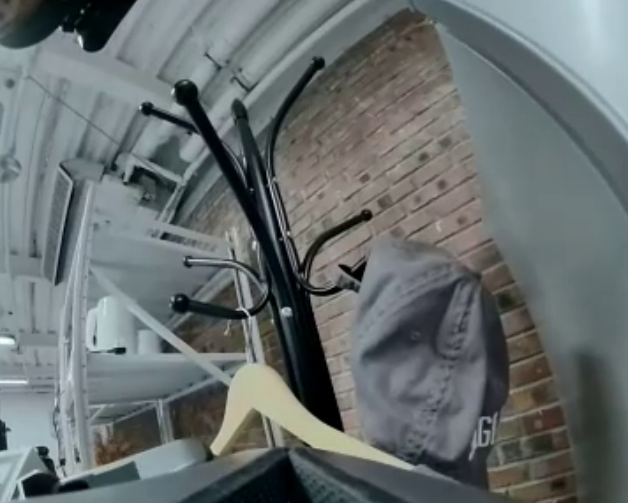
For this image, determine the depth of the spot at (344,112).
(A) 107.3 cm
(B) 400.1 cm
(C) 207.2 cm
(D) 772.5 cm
A
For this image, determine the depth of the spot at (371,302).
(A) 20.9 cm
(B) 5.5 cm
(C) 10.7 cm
A
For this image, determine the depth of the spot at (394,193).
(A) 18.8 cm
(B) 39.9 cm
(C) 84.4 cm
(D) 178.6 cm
C
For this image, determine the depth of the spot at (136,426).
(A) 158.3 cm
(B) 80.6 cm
A
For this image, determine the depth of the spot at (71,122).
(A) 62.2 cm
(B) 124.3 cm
B
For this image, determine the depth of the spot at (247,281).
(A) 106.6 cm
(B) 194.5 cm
A
